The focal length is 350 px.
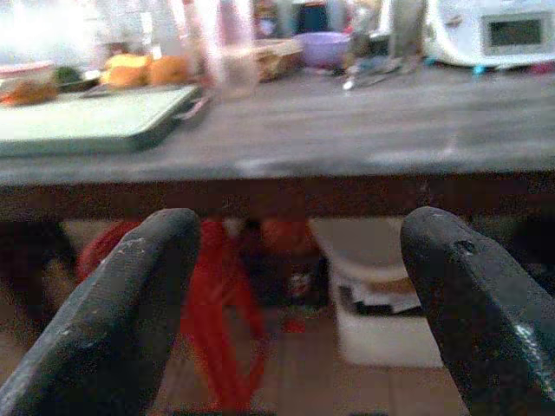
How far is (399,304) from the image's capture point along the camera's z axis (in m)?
0.794

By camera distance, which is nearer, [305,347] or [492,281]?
[492,281]

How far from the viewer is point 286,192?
38.6 cm

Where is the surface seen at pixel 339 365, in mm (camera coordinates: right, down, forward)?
(154, 416, 923)

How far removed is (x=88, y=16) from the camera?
83.6cm

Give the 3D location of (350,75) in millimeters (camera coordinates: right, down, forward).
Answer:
(134, -252, 674)

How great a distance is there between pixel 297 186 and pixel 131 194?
0.625 ft

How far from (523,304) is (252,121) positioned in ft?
1.464

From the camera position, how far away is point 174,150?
1.333 feet

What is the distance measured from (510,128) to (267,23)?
2.129 feet

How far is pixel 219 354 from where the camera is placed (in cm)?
67.3

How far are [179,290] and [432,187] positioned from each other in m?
0.340

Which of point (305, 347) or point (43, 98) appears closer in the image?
point (43, 98)

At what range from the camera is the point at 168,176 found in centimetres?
38.5

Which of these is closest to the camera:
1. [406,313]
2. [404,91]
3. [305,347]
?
[404,91]

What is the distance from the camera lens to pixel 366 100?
53.3 centimetres

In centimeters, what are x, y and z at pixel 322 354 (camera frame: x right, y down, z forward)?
(11.1, 39.8, 95.2)

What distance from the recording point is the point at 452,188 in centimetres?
36.8

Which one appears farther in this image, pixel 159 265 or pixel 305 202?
pixel 305 202

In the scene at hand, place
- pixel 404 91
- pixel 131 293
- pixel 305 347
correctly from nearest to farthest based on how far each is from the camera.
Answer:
pixel 131 293 < pixel 404 91 < pixel 305 347

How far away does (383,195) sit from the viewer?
37.9 centimetres

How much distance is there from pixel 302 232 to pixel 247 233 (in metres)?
0.159

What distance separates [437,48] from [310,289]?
692 mm
